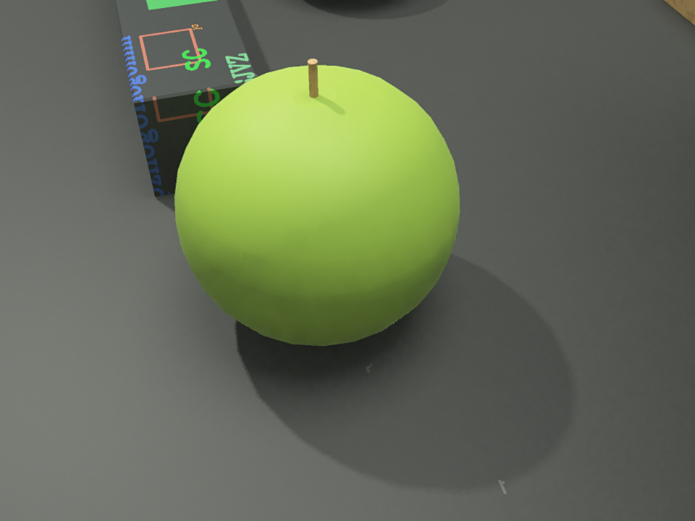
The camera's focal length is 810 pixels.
Input: Which one is closer to the lens, the spot at (667,284) or the spot at (510,138), in this image?
Output: The spot at (667,284).
Input: Tell me which of the spot at (571,82) and the spot at (183,134) sits nearer to the lens.
Output: The spot at (183,134).
Input: If I'm looking through this camera, how far away is the spot at (600,356)?
Output: 25.0 cm.
Input: How far off is the spot at (600,356) from the spot at (510,138)?
Output: 11.3 cm.
Input: Check: the spot at (158,243) nearer than 10 cm to camera? Answer yes or no.
Output: No.
Input: Estimate the camera's range to the spot at (365,93).
Output: 21.8 cm.
